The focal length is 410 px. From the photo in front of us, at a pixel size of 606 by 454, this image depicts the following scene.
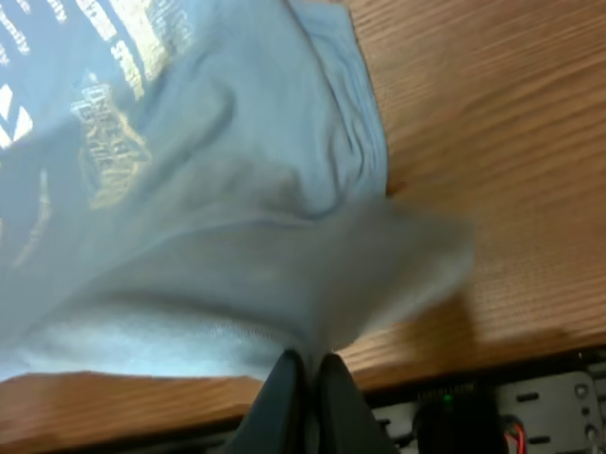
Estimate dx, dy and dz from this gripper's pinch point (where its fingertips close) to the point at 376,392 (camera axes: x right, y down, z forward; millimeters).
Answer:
(57, 97, 228)

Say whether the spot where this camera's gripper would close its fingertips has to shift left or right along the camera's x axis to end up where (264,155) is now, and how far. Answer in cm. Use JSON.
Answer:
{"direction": "left", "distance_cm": 2.7}

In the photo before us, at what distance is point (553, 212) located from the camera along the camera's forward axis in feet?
0.91

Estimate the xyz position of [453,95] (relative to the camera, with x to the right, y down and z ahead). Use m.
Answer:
(0.099, -0.086, 0.265)

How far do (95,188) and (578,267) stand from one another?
356 mm

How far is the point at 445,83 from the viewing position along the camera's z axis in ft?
0.86

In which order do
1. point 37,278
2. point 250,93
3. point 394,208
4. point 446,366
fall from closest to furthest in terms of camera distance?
point 250,93 < point 394,208 < point 446,366 < point 37,278

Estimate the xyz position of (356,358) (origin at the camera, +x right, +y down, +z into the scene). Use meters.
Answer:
(0.045, 0.110, 0.340)

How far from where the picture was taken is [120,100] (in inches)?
11.26

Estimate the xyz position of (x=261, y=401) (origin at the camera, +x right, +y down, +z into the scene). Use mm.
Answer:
(-7, 30, 70)

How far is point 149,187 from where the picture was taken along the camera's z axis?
0.976 feet

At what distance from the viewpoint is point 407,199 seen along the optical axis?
29.2cm

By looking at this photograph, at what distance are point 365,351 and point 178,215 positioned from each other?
0.604 feet

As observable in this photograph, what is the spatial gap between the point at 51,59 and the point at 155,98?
8.0 centimetres

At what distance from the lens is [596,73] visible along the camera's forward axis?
0.810 ft

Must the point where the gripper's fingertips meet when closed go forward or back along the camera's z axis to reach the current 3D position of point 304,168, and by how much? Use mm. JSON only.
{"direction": "forward", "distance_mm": 179}

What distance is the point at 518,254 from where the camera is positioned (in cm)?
29.0

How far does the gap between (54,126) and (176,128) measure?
0.314ft

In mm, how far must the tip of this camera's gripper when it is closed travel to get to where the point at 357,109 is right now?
208

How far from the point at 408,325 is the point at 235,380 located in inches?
6.36

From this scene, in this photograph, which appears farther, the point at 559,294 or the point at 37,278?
the point at 37,278

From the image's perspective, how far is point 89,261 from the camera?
32.0 cm

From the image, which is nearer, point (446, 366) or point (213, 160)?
point (213, 160)

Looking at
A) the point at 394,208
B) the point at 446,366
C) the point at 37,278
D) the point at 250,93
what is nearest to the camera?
the point at 250,93

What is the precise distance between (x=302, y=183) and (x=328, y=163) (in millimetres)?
22

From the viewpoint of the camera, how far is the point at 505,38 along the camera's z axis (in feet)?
0.82

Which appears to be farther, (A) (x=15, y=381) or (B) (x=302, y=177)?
(A) (x=15, y=381)
